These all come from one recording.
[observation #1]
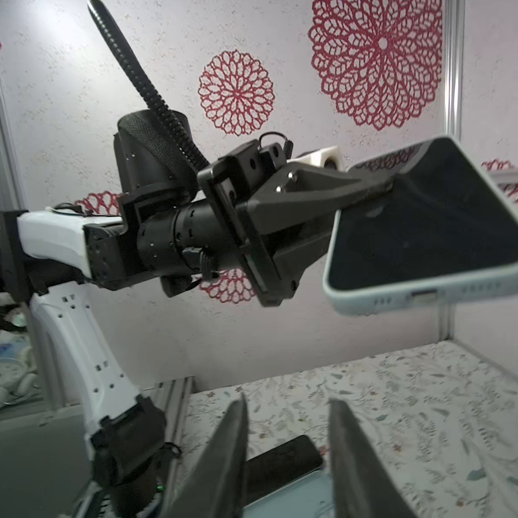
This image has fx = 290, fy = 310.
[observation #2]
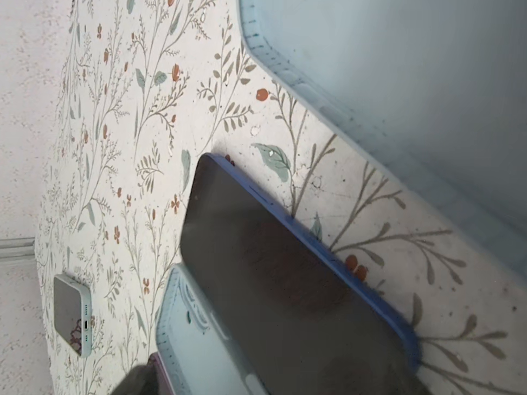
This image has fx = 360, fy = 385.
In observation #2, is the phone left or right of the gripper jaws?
left

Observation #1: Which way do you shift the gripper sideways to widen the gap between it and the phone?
left

